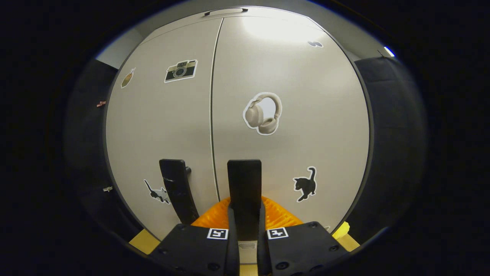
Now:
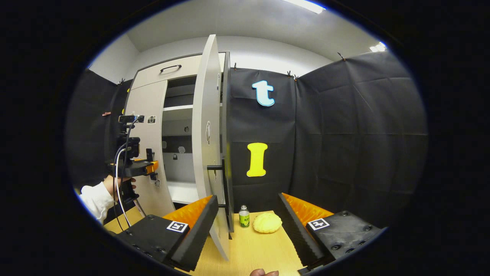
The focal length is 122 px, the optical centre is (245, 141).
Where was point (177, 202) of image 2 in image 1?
hidden
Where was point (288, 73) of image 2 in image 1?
hidden
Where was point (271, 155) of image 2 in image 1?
hidden
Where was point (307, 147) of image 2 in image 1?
hidden
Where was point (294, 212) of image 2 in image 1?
on the gripper
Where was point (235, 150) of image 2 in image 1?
hidden
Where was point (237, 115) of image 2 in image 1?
hidden
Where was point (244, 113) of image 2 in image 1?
hidden
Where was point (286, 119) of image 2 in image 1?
hidden
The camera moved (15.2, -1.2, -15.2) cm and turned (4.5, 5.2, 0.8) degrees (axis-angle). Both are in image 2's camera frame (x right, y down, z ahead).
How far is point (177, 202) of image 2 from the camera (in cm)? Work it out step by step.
In image 1: hidden, so can't triangulate
Depth ~ 39.4 cm
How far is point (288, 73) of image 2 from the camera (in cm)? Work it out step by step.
In image 1: hidden, so can't triangulate
Depth ~ 100.3 cm
